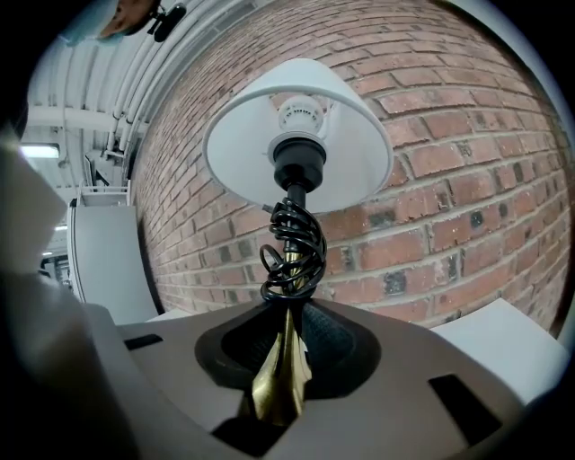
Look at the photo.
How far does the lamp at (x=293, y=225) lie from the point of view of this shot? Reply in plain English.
Around 4.1 inches.
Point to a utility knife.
The camera can't see the utility knife from here.
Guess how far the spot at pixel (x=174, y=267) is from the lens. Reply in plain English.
The depth is 20.0 inches.
